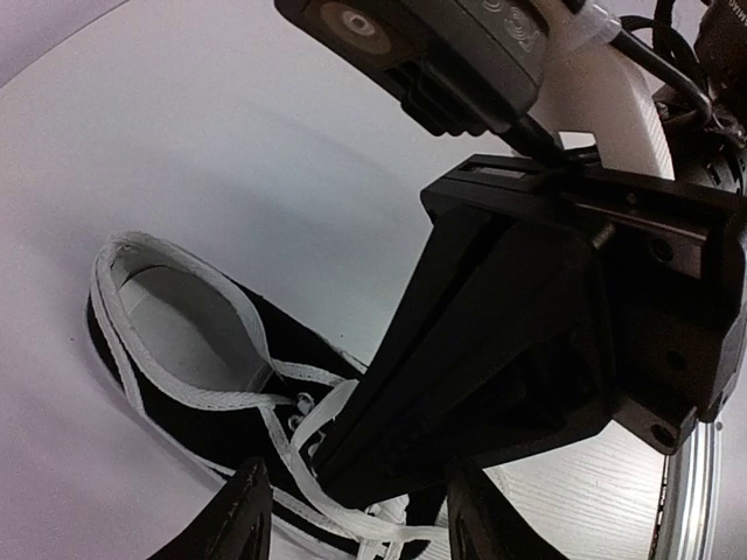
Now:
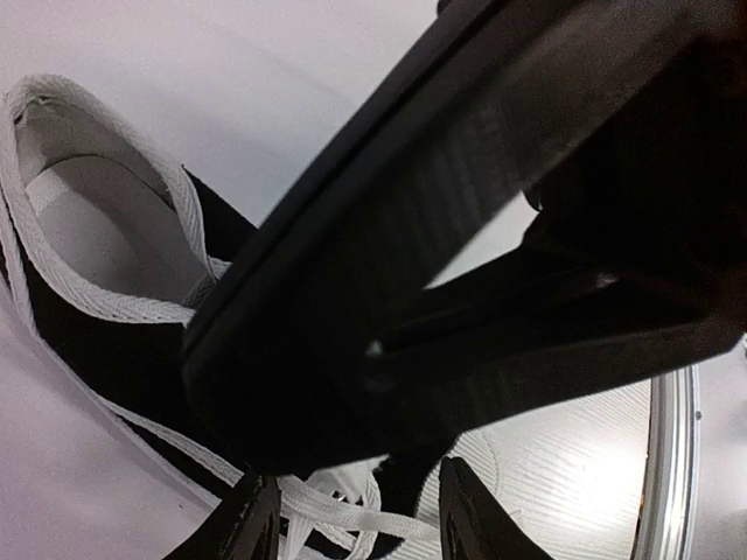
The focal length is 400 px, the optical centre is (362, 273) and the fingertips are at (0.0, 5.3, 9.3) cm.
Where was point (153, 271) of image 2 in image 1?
[224, 358]
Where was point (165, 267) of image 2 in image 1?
[232, 354]
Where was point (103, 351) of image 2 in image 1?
[201, 428]
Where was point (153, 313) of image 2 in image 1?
[236, 402]
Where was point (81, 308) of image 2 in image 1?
[184, 403]
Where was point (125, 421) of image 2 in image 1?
[218, 473]
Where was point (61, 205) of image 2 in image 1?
[145, 309]
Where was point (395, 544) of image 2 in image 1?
[424, 545]
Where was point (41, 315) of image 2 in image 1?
[150, 405]
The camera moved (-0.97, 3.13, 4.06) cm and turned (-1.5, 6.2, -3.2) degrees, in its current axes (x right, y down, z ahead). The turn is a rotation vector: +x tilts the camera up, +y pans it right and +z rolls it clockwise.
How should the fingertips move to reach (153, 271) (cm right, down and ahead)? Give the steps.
Match in image 1: (224, 358)
Lens distortion: too large to triangulate
Depth by eye ≈ 13.0 cm
Right of the camera ≈ -7.5 cm
Down from the camera ≈ -0.1 cm
From the fingertips = (right, down, depth) − fingertips = (-7.5, -0.1, 13.0) − (0.0, 5.3, 9.3) = (-7.5, -5.4, 3.7) cm
Would the fingertips close on that exact spot? no
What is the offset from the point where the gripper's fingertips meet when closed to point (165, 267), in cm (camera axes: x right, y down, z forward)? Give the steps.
Match in image 1: (232, 354)
Lens distortion: large, but it mostly cancels out here
Corrected for the turn = (232, 354) rotated by (1.5, -6.2, 3.2) degrees = (179, 338)
Disparity in y = 338 − 267 = 71 px
Pixels from centre = 338 − 273 = 65 px
Depth = (focal length × move down − pixels from centre × move ahead) / disparity = (400 × 3.13 − 65 × 4.06) / 71 = (1252 − 263.9) / 71 = 988.1 / 71 = 13.9 cm
Right of the camera ≈ -7.5 cm
Down from the camera ≈ -0.2 cm
From the fingertips = (right, down, depth) − fingertips = (-7.5, -0.2, 13.9) − (0.0, 5.3, 9.3) = (-7.5, -5.5, 4.6) cm
Would the fingertips close on that exact spot? no
